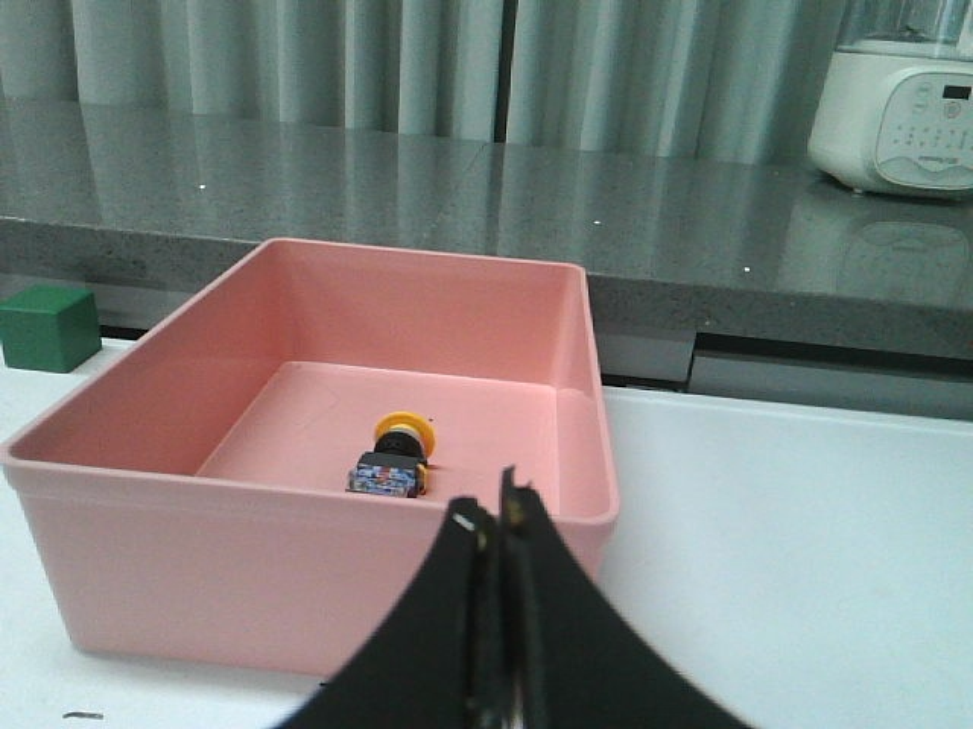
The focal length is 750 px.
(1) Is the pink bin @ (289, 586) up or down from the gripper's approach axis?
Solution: Down.
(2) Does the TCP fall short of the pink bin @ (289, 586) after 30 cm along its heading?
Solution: No.
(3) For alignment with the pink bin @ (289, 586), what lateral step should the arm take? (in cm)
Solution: 8.1 cm left.
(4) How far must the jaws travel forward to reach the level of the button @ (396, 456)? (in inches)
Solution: 11.1 in.
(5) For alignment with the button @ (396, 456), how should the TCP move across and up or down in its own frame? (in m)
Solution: 0.054 m left / 0.138 m down.
